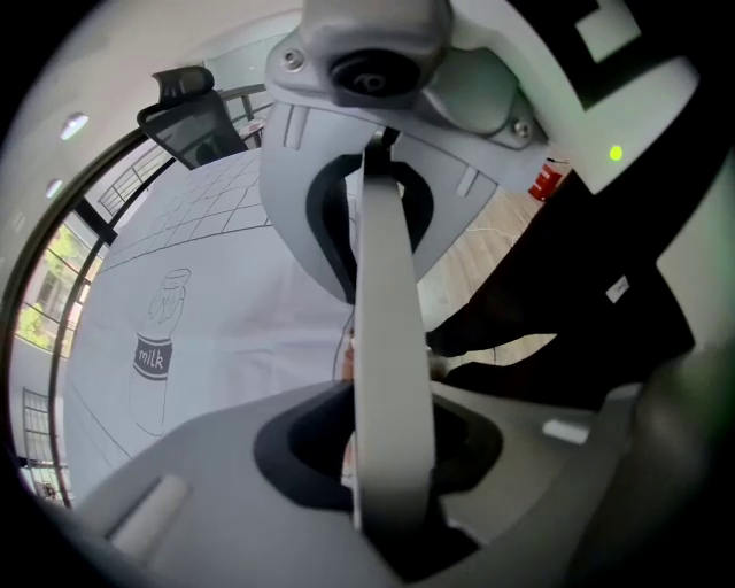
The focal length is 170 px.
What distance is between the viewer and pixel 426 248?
0.08 metres

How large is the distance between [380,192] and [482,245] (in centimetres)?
146.1

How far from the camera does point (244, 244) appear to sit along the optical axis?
164 mm

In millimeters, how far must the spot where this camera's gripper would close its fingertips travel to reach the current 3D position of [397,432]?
71

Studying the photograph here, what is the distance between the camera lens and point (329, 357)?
11.5 cm

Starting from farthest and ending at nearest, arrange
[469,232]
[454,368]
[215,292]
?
[469,232], [454,368], [215,292]

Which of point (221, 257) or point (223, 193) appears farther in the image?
point (223, 193)

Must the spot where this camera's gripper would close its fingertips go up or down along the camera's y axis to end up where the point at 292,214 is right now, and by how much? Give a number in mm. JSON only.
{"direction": "up", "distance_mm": 88}

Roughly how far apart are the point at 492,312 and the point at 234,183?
2.121 feet

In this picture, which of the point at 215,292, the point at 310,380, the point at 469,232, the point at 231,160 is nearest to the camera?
the point at 310,380

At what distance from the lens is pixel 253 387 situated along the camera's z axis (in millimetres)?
102

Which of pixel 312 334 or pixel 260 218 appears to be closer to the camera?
pixel 312 334

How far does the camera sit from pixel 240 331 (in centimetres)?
12.0

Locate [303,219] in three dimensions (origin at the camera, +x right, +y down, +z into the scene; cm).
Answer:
(-2.9, -3.2, 6.9)

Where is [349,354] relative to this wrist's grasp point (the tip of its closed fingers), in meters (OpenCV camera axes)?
(-0.023, -0.011, 0.007)

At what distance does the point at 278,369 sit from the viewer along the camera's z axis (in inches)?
4.31

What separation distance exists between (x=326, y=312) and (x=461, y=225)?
0.11 m

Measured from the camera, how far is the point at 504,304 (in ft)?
1.19

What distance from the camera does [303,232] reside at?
7.4cm

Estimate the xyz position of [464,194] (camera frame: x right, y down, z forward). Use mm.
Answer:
(38, -41, 60)

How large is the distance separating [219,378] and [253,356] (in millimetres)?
36

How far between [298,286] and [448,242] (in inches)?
4.70

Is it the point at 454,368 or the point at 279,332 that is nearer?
the point at 279,332

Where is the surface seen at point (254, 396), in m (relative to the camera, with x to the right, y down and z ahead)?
(-0.084, 0.073, 0.099)

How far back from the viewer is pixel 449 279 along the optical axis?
104.3 centimetres

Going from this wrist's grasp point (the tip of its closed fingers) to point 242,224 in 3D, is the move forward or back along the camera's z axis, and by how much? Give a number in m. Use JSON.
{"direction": "forward", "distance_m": 0.070}

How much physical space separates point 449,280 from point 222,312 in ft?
3.65
